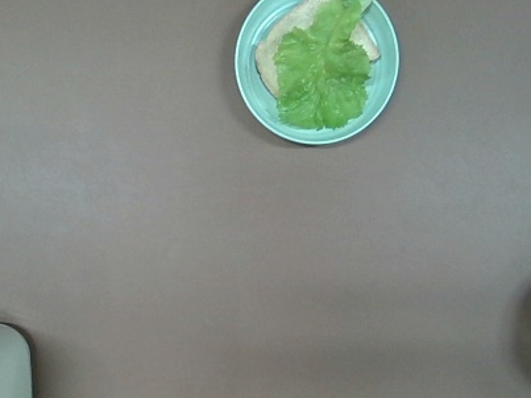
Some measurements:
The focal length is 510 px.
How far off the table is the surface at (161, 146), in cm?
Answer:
0
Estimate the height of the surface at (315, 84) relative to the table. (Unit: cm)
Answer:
3
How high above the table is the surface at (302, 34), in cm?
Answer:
4
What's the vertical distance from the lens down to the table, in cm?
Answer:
66
